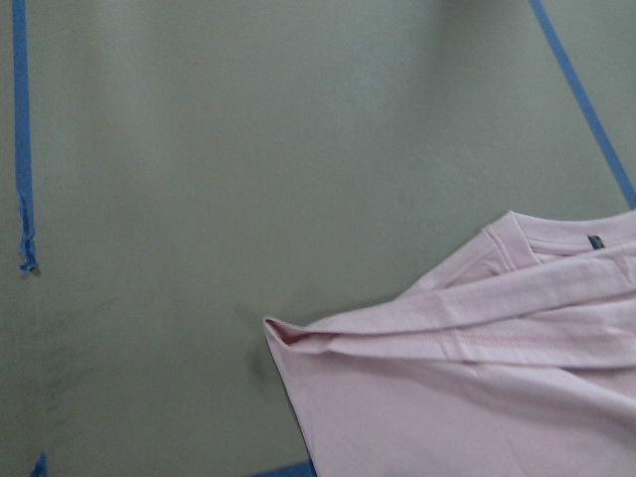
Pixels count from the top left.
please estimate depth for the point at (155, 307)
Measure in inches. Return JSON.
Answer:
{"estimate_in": 10.9}
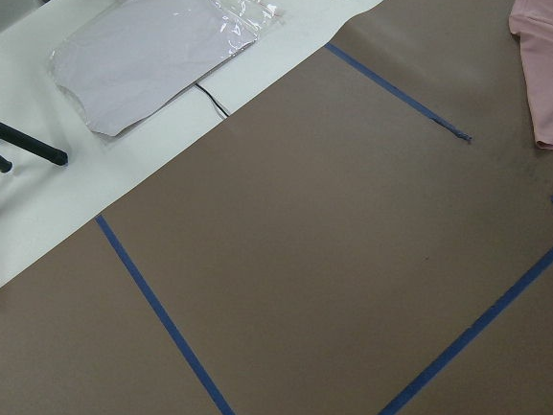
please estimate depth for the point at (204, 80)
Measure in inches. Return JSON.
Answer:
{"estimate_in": 31.7}
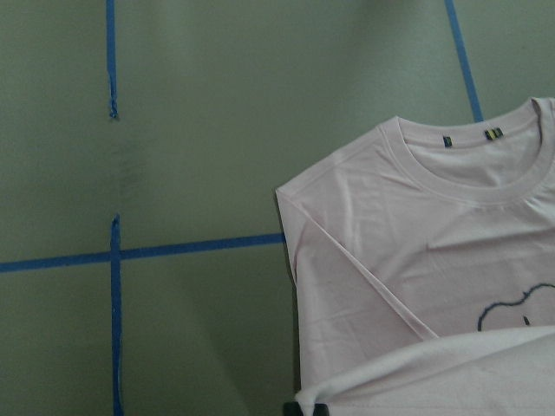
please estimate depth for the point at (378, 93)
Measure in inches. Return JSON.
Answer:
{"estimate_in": 17.5}
